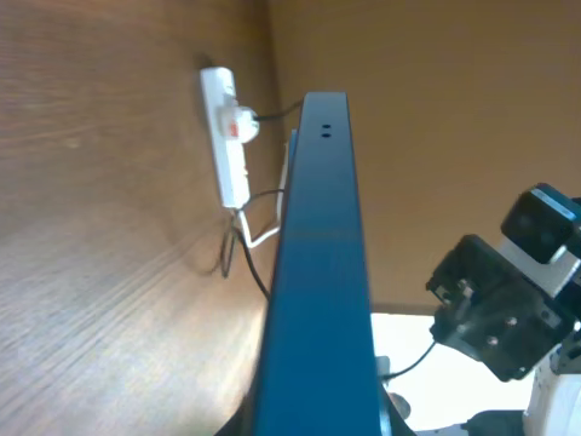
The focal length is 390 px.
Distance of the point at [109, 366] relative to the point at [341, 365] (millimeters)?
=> 378 millimeters
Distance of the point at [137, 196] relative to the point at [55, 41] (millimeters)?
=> 154 millimeters
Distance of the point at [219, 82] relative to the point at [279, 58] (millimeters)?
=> 392 millimeters
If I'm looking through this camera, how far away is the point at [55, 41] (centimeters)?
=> 33.0 centimeters
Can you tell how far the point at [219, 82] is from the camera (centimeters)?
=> 57.4 centimeters
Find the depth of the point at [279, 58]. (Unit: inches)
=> 36.0 inches
